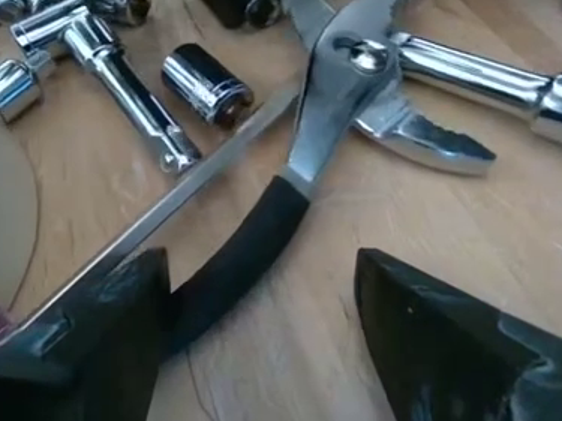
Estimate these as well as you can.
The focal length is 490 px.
Is it pixel 400,327 or the pliers at 339,78 that's closer to the camera?
Pixel 400,327
Is the separation between pixel 309,361 and the camera under 67 millimeters?
No
What's the camera depth reading for pixel 484,256? Report lengths in mm. A rough figure will do.
117 millimeters
Distance between the pliers at 339,78 and pixel 120,366 please
Report lengths in mm. A rough figure will do.
95 millimeters
